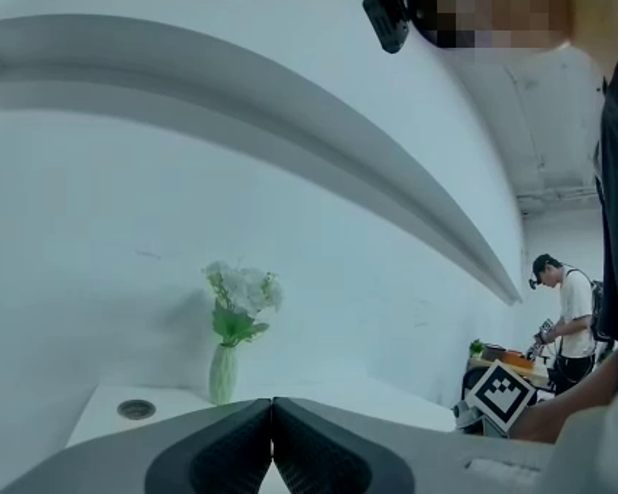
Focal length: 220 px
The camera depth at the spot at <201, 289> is 434 mm.
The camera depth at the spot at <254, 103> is 561 mm.
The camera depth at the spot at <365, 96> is 597 mm.
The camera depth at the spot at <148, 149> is 404 mm.
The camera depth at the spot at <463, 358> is 1389 mm.
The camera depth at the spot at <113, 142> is 359 mm.
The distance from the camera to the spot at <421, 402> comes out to 527 mm.
